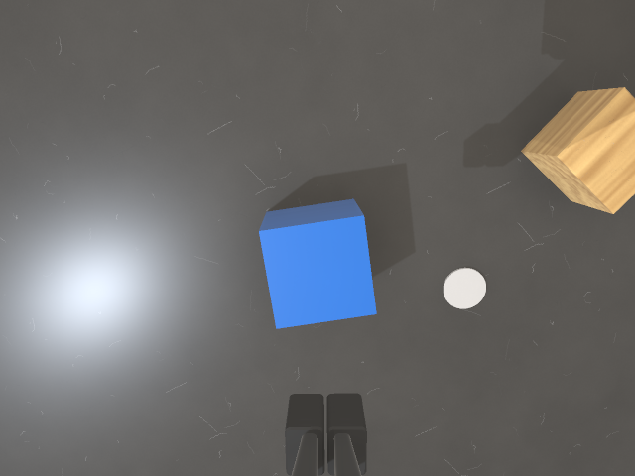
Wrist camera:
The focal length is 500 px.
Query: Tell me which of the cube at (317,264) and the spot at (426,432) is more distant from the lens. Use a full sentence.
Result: Given the cube at (317,264) and the spot at (426,432), the farther one from the lens is the spot at (426,432).
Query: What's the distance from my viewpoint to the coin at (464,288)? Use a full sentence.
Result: Relative to the camera, the coin at (464,288) sits at a depth of 11.6 in.
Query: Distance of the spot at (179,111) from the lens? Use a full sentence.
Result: The distance between the lens and the spot at (179,111) is 10.6 in.
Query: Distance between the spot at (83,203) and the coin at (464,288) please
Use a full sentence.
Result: The vector from the spot at (83,203) to the coin at (464,288) has a length of 8.8 in.
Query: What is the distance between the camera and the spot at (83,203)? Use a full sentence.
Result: The z-distance from the camera to the spot at (83,203) is 11.0 in.
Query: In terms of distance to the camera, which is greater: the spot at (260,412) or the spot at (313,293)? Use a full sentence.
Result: Given the spot at (260,412) and the spot at (313,293), the farther one from the lens is the spot at (260,412).
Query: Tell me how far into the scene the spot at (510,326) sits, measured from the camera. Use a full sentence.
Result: From the lens, the spot at (510,326) is about 12.0 in away.
